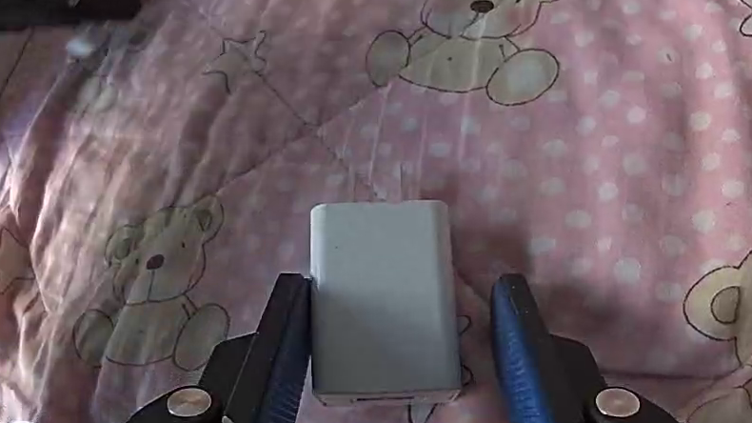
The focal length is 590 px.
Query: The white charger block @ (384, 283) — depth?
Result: 11.5 cm.
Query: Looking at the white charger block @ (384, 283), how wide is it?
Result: 2.8 cm.
